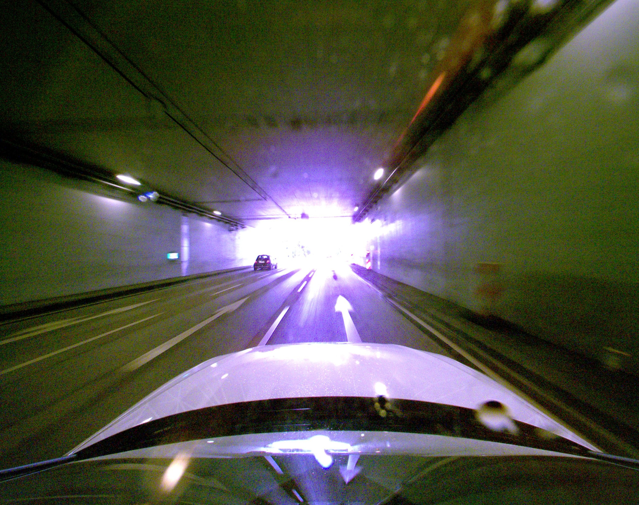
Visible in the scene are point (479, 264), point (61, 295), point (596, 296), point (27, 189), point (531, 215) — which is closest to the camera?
point (596, 296)

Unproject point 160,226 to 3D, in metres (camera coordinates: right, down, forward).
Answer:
(-9.22, -1.39, 13.48)

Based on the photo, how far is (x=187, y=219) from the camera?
1613 centimetres

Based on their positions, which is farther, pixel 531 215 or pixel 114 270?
pixel 114 270

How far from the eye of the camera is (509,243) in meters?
4.29

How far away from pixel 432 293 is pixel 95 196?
1327 centimetres

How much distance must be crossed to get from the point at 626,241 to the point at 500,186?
2089 millimetres

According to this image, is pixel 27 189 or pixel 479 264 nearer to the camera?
pixel 479 264

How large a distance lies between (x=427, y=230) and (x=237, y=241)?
2163cm

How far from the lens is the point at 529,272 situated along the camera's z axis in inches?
154

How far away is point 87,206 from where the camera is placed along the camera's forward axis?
368 inches

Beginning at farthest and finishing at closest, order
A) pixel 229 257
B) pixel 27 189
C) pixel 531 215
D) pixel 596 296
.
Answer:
pixel 229 257
pixel 27 189
pixel 531 215
pixel 596 296

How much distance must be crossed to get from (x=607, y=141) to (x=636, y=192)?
0.67 m

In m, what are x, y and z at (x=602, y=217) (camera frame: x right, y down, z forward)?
(3.32, -0.39, 2.85)

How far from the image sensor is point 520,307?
159 inches

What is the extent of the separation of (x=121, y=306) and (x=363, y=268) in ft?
47.4

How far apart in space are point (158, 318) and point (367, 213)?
15.5 m

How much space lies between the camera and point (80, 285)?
893 centimetres

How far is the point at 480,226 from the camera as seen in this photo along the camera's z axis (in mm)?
5037

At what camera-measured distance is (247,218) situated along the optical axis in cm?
2359

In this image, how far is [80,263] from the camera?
8.99 meters

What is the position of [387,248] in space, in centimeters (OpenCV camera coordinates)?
(344, -15, 1296)

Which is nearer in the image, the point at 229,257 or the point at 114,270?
the point at 114,270
